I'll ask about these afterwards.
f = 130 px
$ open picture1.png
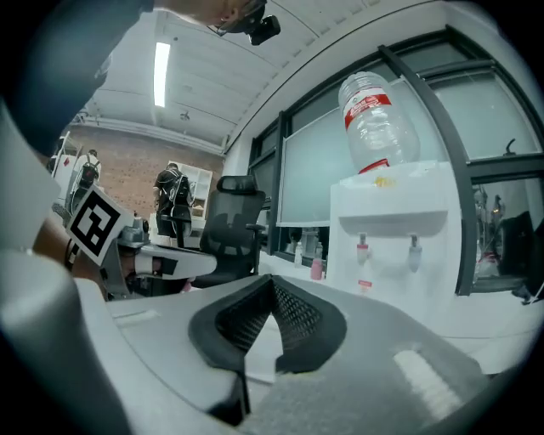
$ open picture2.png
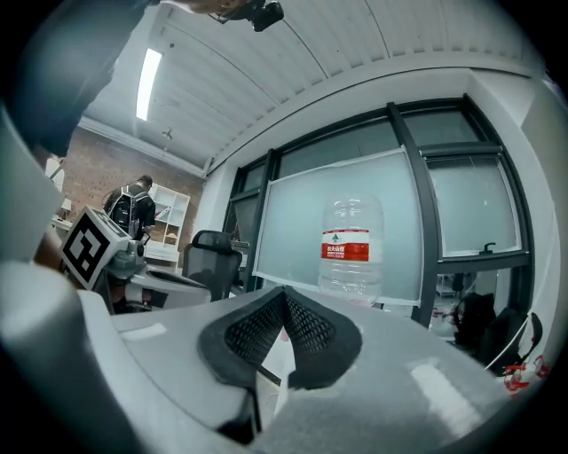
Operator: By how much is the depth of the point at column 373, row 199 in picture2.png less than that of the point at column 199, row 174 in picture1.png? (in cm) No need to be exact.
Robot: 220 cm
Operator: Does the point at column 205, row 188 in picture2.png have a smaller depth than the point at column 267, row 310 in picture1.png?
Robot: nope
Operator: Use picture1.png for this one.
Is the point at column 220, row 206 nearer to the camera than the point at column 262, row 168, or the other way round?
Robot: the point at column 220, row 206
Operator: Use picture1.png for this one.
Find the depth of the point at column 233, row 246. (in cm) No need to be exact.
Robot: 97 cm
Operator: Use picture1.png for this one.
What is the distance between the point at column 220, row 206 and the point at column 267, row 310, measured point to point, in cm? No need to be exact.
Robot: 108 cm
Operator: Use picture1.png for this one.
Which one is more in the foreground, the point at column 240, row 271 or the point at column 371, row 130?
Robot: the point at column 371, row 130
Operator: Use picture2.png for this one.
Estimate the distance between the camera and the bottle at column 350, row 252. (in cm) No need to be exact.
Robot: 38 cm
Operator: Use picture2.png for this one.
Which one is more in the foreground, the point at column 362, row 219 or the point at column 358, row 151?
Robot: the point at column 362, row 219
